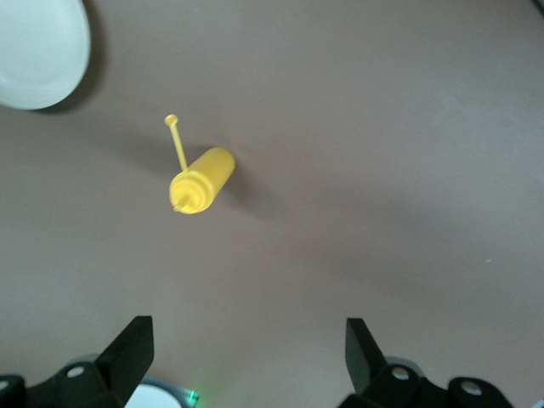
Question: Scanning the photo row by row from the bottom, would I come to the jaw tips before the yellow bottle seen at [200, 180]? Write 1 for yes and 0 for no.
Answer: 1

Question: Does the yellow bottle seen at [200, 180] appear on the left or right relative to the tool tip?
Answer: left

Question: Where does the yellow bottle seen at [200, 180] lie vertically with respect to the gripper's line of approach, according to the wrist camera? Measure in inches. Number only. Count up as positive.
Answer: 2.5

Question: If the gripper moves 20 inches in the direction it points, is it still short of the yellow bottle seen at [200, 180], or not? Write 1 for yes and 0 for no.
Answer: 0

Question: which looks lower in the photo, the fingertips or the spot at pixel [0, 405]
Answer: the spot at pixel [0, 405]

